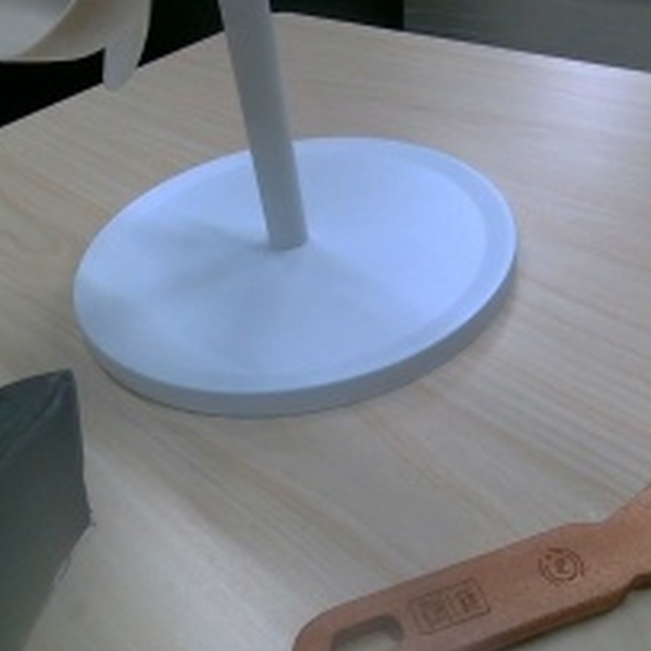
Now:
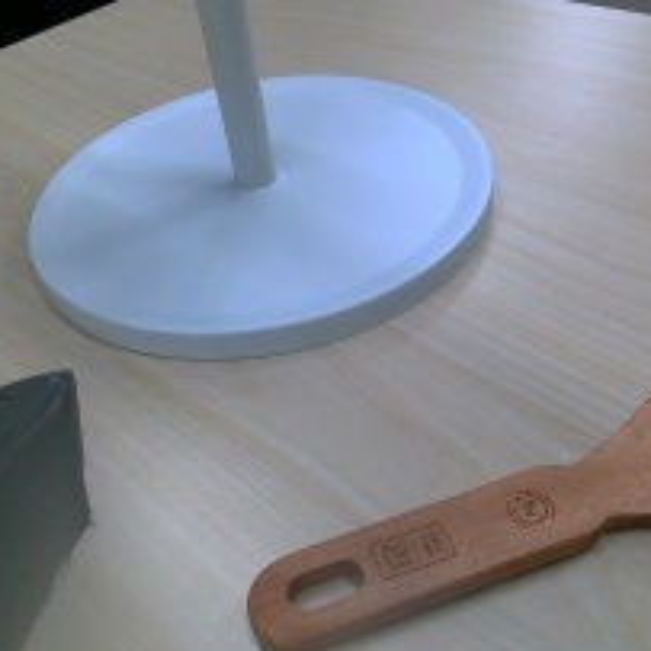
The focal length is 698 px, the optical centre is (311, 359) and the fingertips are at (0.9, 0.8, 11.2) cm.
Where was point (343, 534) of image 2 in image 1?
[383, 590]
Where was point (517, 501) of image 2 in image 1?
[548, 559]
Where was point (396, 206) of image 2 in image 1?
[424, 265]
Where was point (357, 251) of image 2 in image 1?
[388, 310]
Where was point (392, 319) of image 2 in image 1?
[423, 377]
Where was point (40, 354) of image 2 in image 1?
[86, 410]
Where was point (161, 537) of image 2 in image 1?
[207, 590]
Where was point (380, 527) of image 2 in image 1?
[419, 582]
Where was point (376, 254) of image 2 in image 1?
[406, 314]
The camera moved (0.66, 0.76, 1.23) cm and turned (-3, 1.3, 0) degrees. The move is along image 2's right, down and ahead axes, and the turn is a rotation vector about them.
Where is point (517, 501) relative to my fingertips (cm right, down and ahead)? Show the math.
Match in image 1: (548, 559)
Lens distortion: small
Corrected for the turn = (548, 559) rotated by (3, -1.3, 0) degrees = (527, 519)
Shift in y = 519 − 501 = 18 px
Pixels from centre = 519 − 359 = 160 px
Depth = (focal length × move down − pixels from centre × move ahead) ÷ shift = (698 × 0.76 − 160 × 1.23) ÷ 18 = (530.48 − 196.8) ÷ 18 = 333.68 ÷ 18 = 18.5 cm
Right of the camera = (x − centre x) × depth ÷ focal length = (517 − 311) × 18.5 ÷ 698 = 5.5 cm
Down from the camera = (y − centre y) × depth ÷ focal length = (501 − 359) × 18.5 ÷ 698 = 3.8 cm
From the fingertips = (right, down, depth) − fingertips = (5.5, 3.8, 18.5) − (0.9, 0.8, 11.2) = (4.6, 3.0, 7.3) cm
Between the fingers? no
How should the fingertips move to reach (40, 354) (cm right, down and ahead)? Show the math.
Match in image 1: (86, 410)
Lens distortion: small
Corrected for the turn = (86, 410) rotated by (3, -1.3, 0) degrees = (69, 374)
Shift in x = 69 − 40 = 29 px
Pixels from centre = 69 − 311 = -242 px
Depth = (focal length × move right − pixels from centre × move ahead) ÷ shift = (698 × 0.66 − (-242) × 1.23) ÷ 29 = (460.68 − (-297.66)) ÷ 29 = 758.34 ÷ 29 = 26.1 cm
Right of the camera = (x − centre x) × depth ÷ focal length = (40 − 311) × 26.1 ÷ 698 = -10.1 cm
Down from the camera = (y − centre y) × depth ÷ focal length = (354 − 359) × 26.1 ÷ 698 = -0.2 cm
From the fingertips = (right, down, depth) − fingertips = (-10.1, -0.2, 26.1) − (0.9, 0.8, 11.2) = (-11.0, -1.0, 14.9) cm
Between the fingers? no
